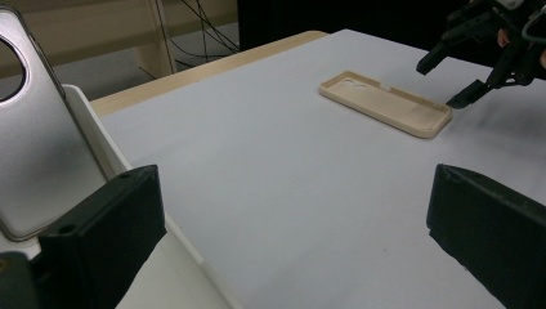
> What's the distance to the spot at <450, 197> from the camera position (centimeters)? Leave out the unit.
8.2
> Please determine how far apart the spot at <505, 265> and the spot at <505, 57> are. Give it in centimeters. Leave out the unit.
31.5
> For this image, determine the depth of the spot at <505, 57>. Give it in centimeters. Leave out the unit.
28.8
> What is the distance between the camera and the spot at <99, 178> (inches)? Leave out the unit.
10.0
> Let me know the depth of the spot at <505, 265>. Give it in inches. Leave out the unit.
2.7
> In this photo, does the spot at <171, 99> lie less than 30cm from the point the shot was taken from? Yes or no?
No
